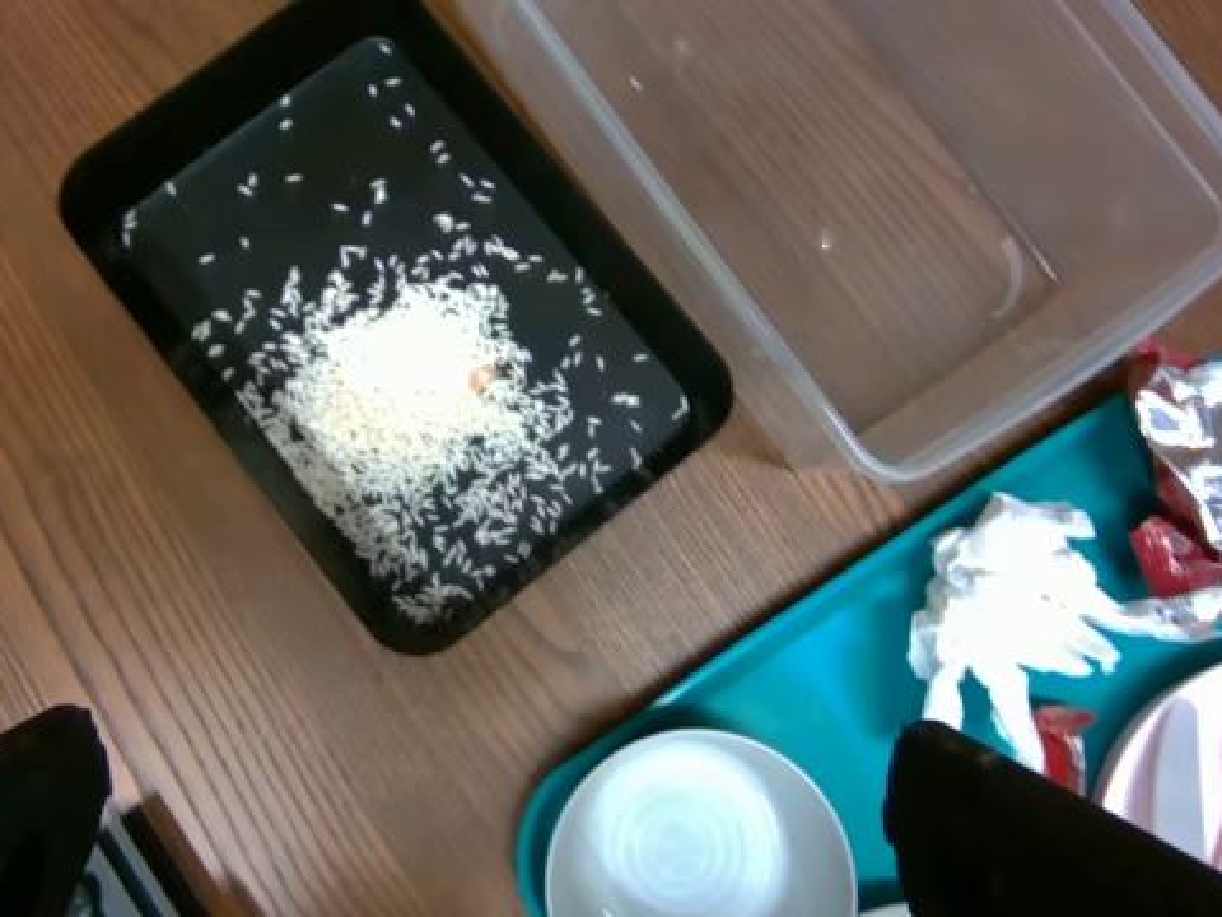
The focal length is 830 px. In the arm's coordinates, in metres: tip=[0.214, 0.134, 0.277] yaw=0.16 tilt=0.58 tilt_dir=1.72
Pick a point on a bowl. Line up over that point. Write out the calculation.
Bowl: pixel (696, 831)
Where the gripper would land: (488, 609)
Gap right in the picture ≈ 0.093 m
Gap up in the picture ≈ -0.096 m
Picture right, in the arm's axes = (cos(yaw), sin(yaw)) = (cos(0.16), sin(0.16)) = (0.987, 0.159)
Picture up, in the arm's axes = (-sin(yaw), cos(yaw)) = (-0.159, 0.987)
Move = gap right × picture right + gap up × picture up = 0.093 × (0.987, 0.159) + (-0.096) × (-0.159, 0.987) = (0.107, -0.080) m
New position = tip + move = (0.214, 0.134) + (0.107, -0.080) = (0.321, 0.054) m
Distance to move = √(0.107² + (-0.080)²) = 0.134 m
Lined up to begin with (within 0.02 m)? 0.134 ≥ 0.02, so no
